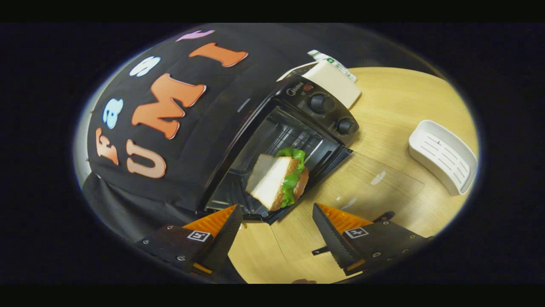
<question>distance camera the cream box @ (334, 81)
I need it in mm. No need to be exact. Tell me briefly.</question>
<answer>Approximately 264 millimeters.</answer>
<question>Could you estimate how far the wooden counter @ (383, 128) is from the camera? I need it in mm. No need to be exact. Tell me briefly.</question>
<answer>Roughly 206 millimeters from the viewpoint.</answer>
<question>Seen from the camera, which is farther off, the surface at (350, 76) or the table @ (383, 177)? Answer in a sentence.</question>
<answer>The more distant is the surface at (350, 76).</answer>
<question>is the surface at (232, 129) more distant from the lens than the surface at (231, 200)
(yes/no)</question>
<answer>yes</answer>
